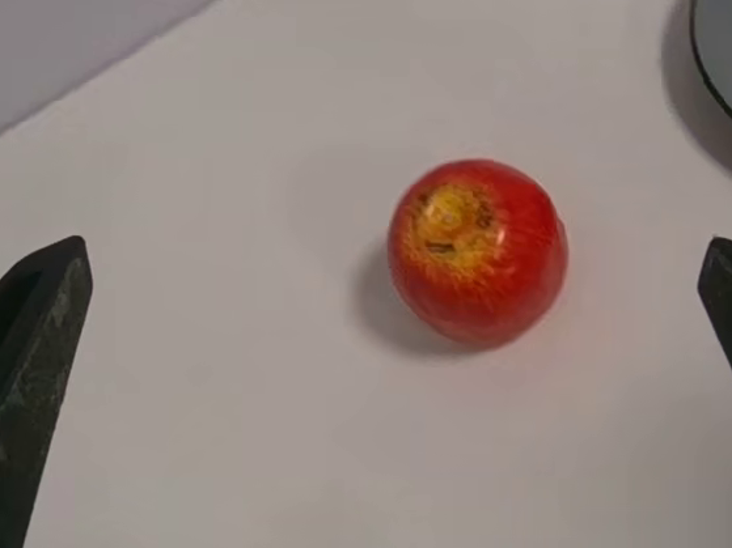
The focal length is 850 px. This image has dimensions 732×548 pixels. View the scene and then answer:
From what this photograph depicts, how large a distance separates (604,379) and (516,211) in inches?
3.41

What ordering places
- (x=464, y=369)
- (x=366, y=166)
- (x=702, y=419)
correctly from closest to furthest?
(x=702, y=419) → (x=464, y=369) → (x=366, y=166)

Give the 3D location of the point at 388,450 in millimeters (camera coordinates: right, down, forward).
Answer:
(10, 81, 387)

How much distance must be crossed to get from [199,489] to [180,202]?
0.18 m

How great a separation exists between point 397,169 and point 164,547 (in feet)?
0.75

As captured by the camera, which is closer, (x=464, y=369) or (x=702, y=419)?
(x=702, y=419)

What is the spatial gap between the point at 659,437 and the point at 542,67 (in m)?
0.22

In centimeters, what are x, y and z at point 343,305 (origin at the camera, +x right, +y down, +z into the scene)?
(-1.2, 1.6, 43.3)

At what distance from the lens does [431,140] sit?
0.47m

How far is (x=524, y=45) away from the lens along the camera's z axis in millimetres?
485

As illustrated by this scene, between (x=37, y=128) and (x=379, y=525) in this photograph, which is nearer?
(x=379, y=525)

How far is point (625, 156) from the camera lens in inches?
16.96

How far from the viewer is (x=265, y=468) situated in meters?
0.40

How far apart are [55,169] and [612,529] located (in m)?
0.40

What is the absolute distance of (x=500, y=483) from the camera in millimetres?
366

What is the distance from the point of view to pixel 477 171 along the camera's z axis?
0.36 metres

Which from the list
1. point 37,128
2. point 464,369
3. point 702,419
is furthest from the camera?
point 37,128

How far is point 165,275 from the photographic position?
1.563 feet

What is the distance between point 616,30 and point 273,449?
29.2 cm

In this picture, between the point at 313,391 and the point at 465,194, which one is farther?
the point at 313,391

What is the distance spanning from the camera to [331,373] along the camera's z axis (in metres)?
0.41

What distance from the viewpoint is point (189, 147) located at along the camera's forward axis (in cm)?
52.3

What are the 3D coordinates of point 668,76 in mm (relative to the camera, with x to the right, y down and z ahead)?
(157, -103, 447)
